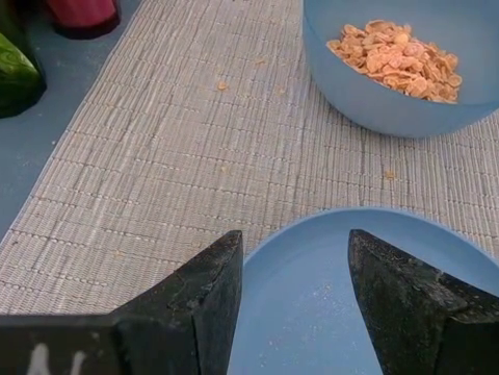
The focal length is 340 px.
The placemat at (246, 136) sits 160 mm from the gripper's fingertips.
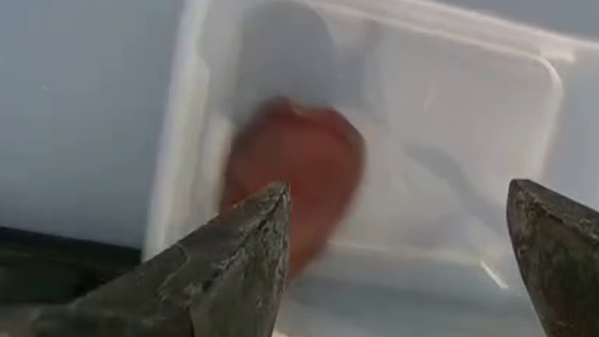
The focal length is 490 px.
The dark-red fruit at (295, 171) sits 83 mm from the gripper's fingertips.
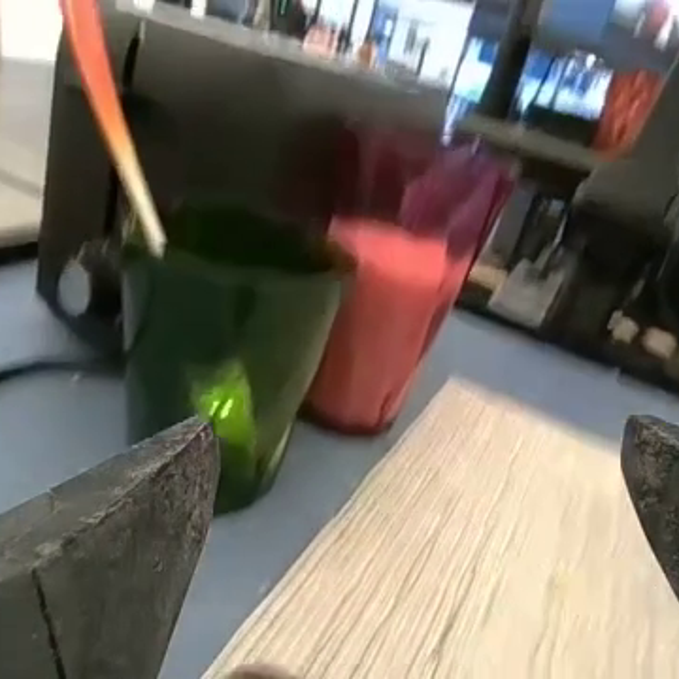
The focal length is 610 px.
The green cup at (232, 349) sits 117 mm from the gripper's fingertips.
